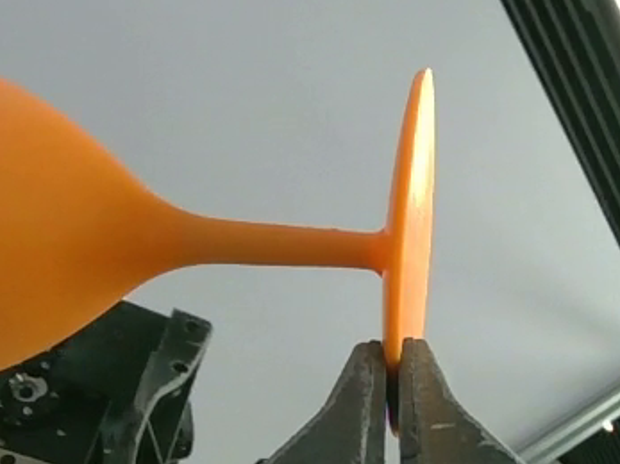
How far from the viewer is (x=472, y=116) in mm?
935

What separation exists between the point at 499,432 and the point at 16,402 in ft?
2.427

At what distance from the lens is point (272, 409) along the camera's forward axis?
92.8 cm

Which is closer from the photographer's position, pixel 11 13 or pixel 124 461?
pixel 124 461

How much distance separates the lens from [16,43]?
0.872m

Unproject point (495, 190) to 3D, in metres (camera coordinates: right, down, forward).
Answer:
(0.233, -0.052, 0.945)

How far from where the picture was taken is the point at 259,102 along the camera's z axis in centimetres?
90.5

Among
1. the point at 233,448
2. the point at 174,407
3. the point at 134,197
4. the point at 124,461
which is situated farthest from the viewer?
the point at 233,448

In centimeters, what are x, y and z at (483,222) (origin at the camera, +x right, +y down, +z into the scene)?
(21.7, -1.2, 94.6)

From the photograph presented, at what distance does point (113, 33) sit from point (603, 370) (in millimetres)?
730

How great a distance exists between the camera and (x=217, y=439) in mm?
925

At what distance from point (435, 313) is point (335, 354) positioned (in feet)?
0.438

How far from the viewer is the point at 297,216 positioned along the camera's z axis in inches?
36.22

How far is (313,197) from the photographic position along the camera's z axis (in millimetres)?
921

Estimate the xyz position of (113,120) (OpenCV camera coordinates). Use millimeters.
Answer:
(-212, -122, 888)

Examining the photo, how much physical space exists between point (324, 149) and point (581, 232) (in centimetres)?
34.9

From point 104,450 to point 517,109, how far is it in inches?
28.40

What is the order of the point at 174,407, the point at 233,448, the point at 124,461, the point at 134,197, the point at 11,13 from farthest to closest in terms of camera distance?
the point at 233,448
the point at 11,13
the point at 174,407
the point at 124,461
the point at 134,197

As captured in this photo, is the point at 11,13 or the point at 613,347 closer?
the point at 11,13

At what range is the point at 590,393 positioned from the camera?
0.984 meters

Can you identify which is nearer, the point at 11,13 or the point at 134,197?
the point at 134,197

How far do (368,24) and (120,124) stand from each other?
0.305 meters

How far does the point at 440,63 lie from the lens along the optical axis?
0.926 metres
